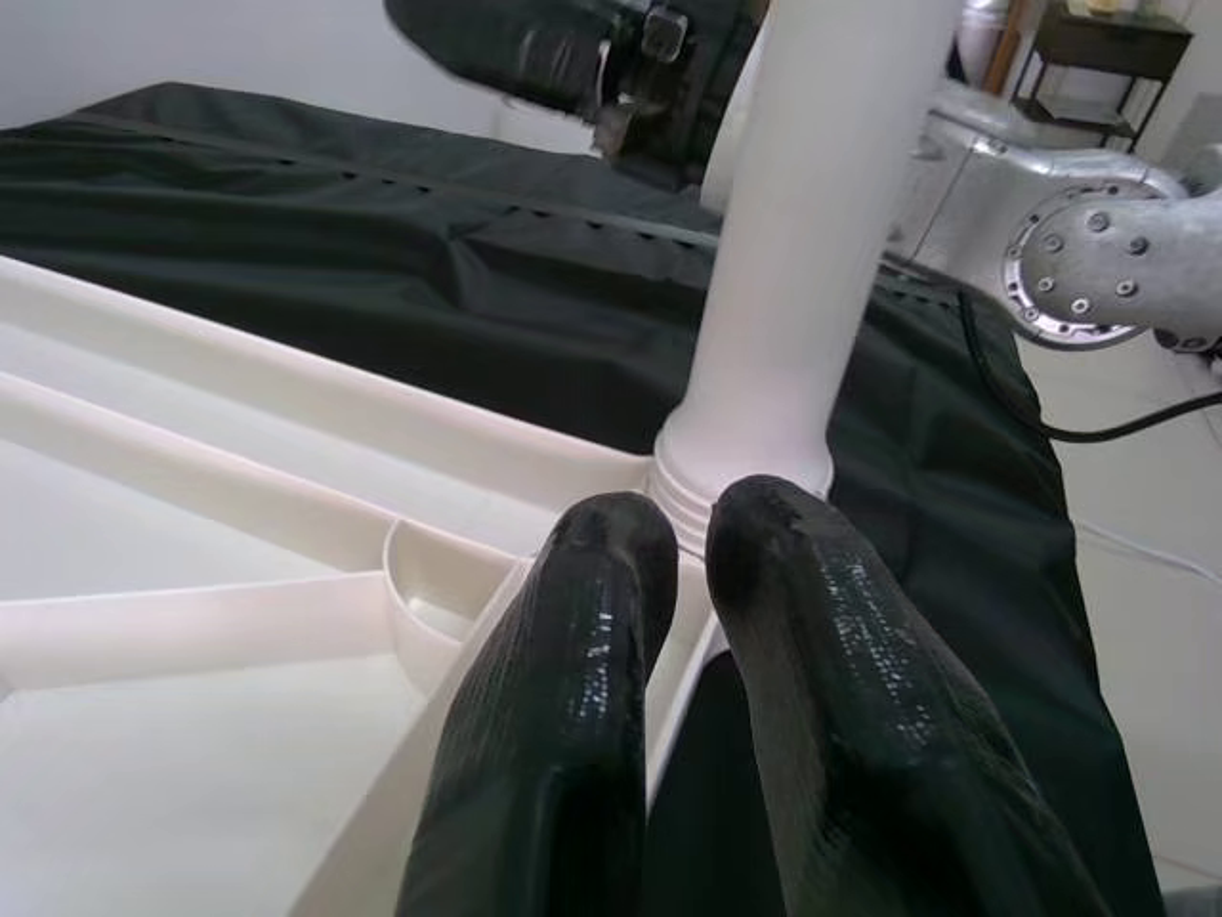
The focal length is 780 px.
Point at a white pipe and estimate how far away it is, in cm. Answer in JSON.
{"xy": [850, 67], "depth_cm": 17.4}
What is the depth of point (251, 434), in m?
0.28
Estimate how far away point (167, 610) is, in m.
0.20
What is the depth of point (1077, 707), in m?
0.23
